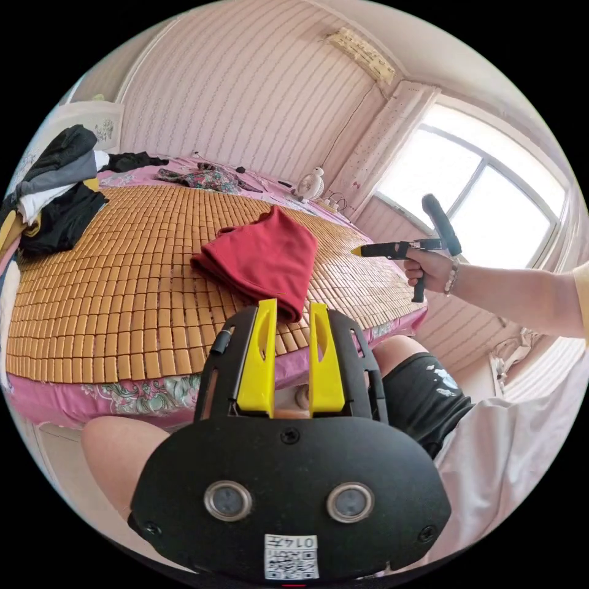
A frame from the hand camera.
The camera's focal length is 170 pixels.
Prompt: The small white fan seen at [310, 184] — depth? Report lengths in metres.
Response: 1.17 metres.

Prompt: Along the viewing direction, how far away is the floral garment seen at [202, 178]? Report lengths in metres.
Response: 0.65 metres.

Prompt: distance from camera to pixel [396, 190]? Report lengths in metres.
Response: 1.65 metres.

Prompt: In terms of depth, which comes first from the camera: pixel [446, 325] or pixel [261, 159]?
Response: Pixel [446, 325].

